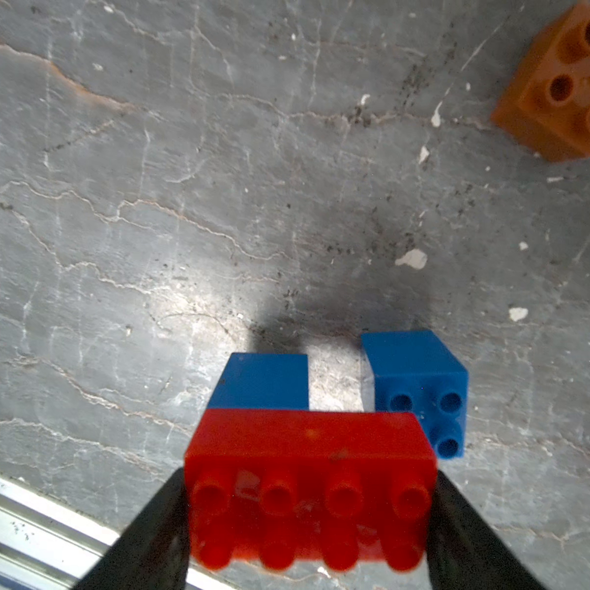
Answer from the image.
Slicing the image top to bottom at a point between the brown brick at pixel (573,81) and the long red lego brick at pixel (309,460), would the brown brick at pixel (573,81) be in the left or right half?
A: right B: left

A

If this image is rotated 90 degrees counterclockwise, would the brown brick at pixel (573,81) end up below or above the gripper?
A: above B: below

A

